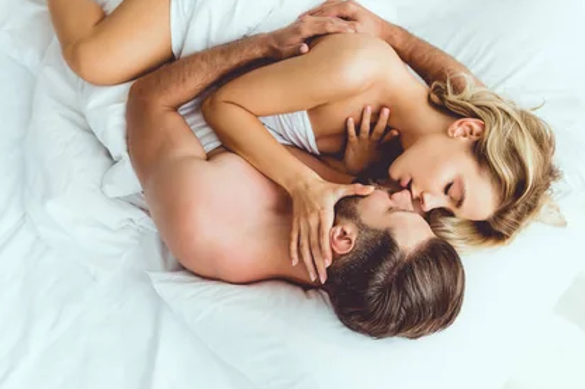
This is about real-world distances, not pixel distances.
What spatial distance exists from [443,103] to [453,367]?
48cm

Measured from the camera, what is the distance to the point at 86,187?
126cm

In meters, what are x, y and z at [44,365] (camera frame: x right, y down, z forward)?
(-0.45, 0.31, 1.15)

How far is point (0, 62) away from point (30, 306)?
0.64 m

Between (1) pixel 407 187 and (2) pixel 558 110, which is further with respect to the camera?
(2) pixel 558 110

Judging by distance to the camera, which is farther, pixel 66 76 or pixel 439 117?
pixel 66 76

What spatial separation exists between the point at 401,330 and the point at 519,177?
354 millimetres

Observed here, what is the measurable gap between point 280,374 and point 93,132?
2.20 feet

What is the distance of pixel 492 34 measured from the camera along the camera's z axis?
1408 millimetres

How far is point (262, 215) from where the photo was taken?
1.16 m

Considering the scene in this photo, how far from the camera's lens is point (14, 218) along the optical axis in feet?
4.22

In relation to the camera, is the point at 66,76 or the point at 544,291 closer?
the point at 544,291

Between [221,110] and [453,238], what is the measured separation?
1.62 ft

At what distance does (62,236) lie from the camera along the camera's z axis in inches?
49.5

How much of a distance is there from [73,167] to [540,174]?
0.90 metres

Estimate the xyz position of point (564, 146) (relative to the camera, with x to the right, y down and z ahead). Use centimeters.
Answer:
(55, -10, 127)

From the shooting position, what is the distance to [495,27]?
141 centimetres

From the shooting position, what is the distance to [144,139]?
1.20 metres

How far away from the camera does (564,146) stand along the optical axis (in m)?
1.27

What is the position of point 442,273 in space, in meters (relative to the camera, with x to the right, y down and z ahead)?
(0.24, 0.12, 1.00)

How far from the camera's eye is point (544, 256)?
3.85 feet
